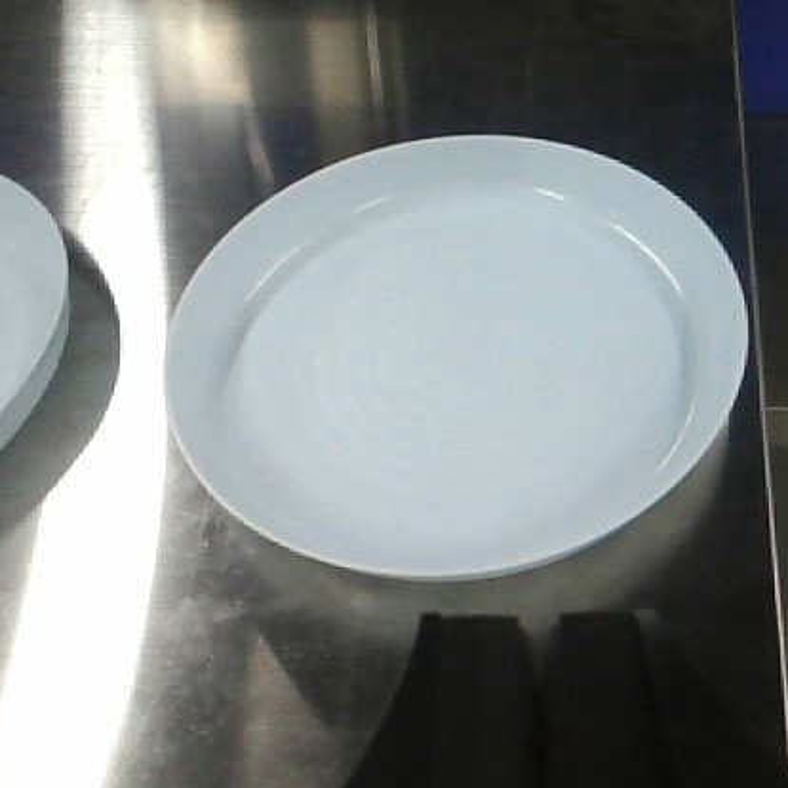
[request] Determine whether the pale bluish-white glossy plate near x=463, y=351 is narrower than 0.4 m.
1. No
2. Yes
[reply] 2.
